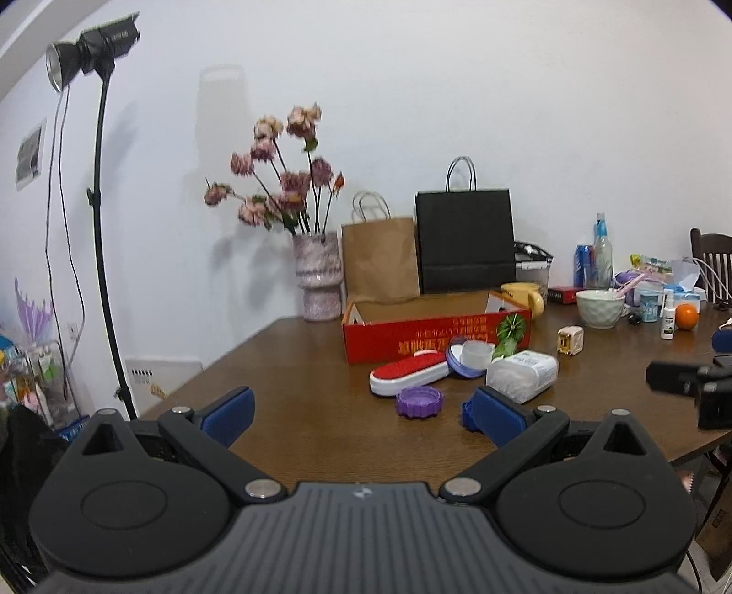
In camera coordinates, the surface at column 101, row 357 has a depth of 47.2 in.
In camera coordinates, the surface at column 353, row 123 has a depth of 36.6 in.
In camera coordinates, the surface at column 318, row 412 has a depth of 16.1 in.
In camera coordinates, the surface at column 305, row 224 has a depth of 35.2 in.
